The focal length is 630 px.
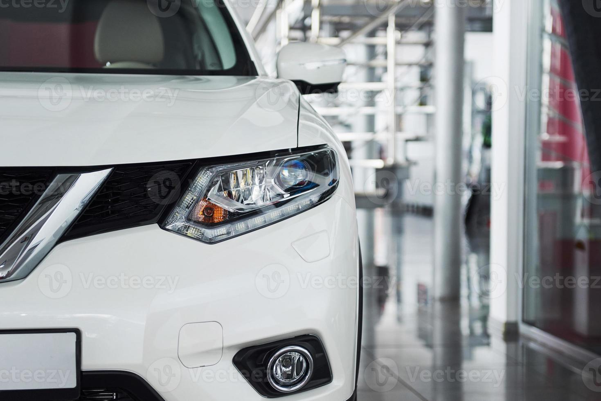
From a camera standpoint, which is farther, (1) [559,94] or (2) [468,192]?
(2) [468,192]

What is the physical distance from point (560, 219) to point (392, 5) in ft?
7.74

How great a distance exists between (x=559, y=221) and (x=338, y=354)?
2115 millimetres

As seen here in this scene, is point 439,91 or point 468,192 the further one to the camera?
point 468,192

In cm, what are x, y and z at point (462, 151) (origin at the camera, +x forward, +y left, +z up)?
(398, -103, 31)

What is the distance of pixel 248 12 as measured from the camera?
9383mm

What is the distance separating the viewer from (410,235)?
7906 millimetres

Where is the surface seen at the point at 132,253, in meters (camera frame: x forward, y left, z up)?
(1.05, 0.28, -0.09)

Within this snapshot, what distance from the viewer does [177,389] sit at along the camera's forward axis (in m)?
1.04

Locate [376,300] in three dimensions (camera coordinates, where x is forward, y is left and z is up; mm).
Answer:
(3805, -457, -602)

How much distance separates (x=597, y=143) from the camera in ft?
7.57

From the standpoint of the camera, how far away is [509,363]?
2.61m

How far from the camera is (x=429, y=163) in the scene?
1227 cm

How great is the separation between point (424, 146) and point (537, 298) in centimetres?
1029

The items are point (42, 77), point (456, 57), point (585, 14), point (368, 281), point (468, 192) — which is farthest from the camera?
point (468, 192)

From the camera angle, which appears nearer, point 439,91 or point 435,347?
point 435,347

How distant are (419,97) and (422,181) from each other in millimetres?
5774

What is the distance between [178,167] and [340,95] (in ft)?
22.5

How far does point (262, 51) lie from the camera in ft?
31.8

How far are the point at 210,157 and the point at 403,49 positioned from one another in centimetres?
1272

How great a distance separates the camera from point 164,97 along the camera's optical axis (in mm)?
1271

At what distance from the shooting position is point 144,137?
1117 millimetres

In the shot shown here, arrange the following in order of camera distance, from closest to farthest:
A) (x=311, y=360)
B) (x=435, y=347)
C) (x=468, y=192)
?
(x=311, y=360), (x=435, y=347), (x=468, y=192)
